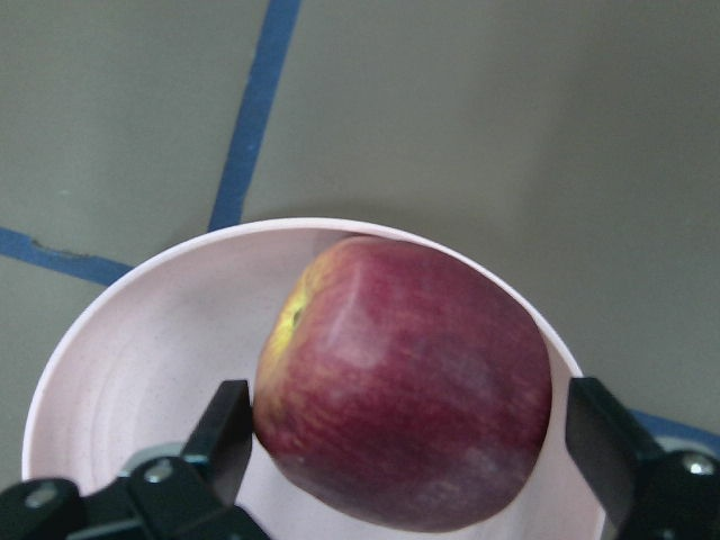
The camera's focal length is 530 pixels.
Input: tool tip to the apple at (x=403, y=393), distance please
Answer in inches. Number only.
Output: 1.4
